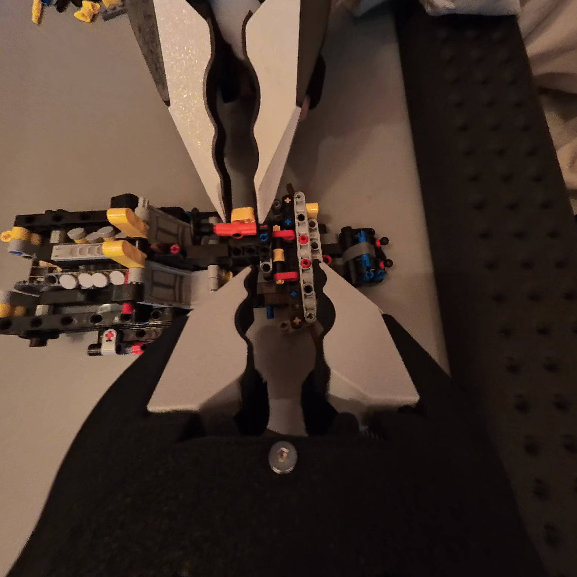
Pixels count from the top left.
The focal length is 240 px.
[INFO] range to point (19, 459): 14.4 centimetres
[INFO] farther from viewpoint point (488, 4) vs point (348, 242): Point (488, 4)
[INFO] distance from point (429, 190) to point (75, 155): 27.3 centimetres
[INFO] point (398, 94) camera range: 21.1 centimetres
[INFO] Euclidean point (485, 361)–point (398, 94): 22.4 centimetres
